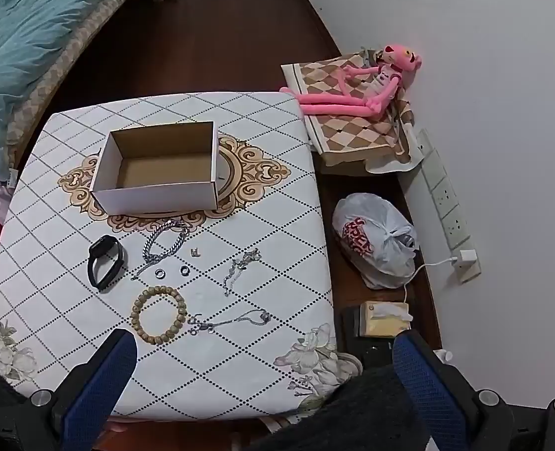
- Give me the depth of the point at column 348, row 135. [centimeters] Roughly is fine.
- Seen from the camera, the point at column 348, row 135 lies at a depth of 86cm.
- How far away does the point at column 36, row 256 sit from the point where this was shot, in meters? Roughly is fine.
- The point at column 36, row 256 is at a depth of 0.38m.
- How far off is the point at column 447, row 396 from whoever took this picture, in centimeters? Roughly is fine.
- The point at column 447, row 396 appears at a camera distance of 7cm.
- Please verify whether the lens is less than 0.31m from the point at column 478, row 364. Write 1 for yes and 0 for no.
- 0
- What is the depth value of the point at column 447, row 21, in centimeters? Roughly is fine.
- The depth of the point at column 447, row 21 is 56cm.
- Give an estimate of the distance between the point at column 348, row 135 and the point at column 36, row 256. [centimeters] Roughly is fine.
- A straight line from the point at column 348, row 135 to the point at column 36, row 256 would be 82cm long.
